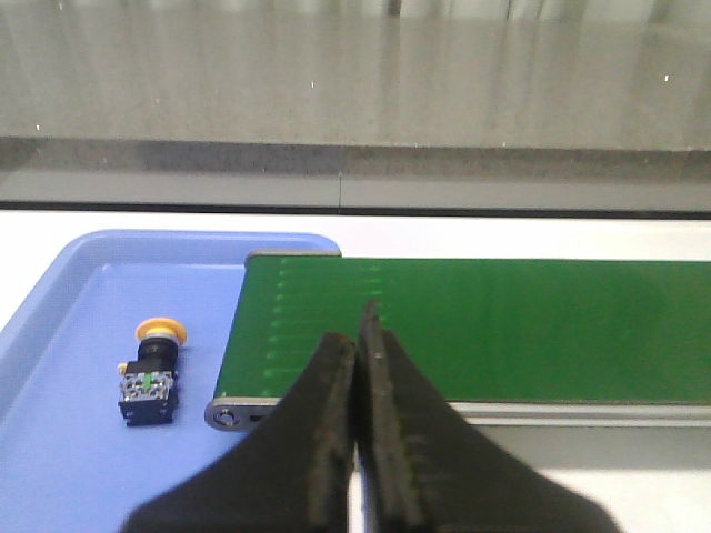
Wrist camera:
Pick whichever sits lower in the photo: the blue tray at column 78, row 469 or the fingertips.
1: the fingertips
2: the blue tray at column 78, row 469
2: the blue tray at column 78, row 469
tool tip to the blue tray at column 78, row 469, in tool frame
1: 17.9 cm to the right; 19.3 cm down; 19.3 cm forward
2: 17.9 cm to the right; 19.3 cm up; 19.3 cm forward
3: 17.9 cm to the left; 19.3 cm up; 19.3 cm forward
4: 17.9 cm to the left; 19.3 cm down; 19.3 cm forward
4: 17.9 cm to the left; 19.3 cm down; 19.3 cm forward
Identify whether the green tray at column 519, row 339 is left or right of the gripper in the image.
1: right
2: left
1: right
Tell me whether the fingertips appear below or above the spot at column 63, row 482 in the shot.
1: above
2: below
1: above
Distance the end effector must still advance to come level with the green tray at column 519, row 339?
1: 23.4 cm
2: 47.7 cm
1: 23.4 cm
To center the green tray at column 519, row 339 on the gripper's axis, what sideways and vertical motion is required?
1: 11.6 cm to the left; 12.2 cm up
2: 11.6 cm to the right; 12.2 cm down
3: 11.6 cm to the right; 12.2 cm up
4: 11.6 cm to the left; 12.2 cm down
2: 11.6 cm to the right; 12.2 cm down
